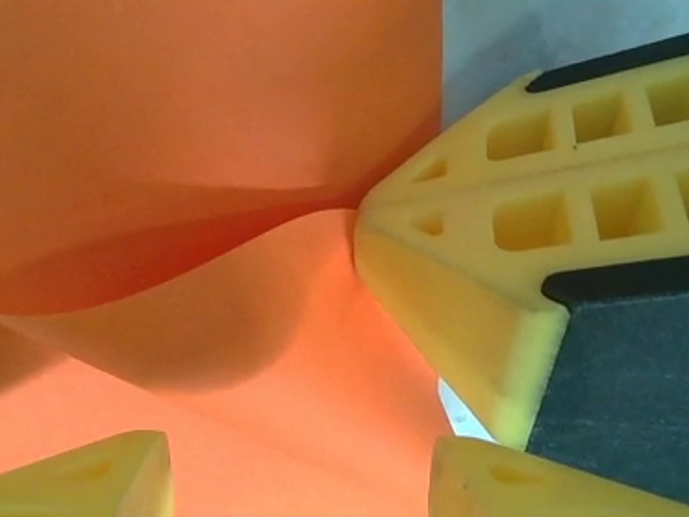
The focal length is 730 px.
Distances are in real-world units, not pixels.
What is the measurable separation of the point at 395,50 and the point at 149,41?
0.044m

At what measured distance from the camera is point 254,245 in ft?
0.385

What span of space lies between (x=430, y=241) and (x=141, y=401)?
0.053 metres

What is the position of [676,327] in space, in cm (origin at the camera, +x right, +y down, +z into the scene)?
(3.8, 0.8, 8.7)

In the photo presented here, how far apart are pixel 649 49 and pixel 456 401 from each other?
0.086m

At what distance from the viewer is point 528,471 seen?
82 millimetres

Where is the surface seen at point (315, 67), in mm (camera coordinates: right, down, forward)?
(-5, -30, 114)

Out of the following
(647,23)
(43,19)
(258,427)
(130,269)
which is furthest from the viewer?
(647,23)

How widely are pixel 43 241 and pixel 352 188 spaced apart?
5.3cm

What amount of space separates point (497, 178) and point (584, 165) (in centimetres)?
1.2

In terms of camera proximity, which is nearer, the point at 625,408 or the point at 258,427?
the point at 625,408

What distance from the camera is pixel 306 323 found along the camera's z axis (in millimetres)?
126

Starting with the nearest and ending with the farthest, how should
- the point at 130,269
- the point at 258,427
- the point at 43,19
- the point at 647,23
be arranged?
1. the point at 43,19
2. the point at 130,269
3. the point at 258,427
4. the point at 647,23

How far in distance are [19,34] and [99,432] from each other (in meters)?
0.062

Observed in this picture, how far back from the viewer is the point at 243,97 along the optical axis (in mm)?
108

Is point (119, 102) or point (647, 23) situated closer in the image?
point (119, 102)

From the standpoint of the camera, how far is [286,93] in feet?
0.369

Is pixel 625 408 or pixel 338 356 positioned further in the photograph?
pixel 338 356

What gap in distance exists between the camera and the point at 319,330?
0.129m

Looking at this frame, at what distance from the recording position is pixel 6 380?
10.2cm

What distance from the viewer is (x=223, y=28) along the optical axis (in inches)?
4.03

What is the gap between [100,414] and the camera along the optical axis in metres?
0.114

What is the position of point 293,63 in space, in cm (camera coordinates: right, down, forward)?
(-0.8, -3.0, 11.2)
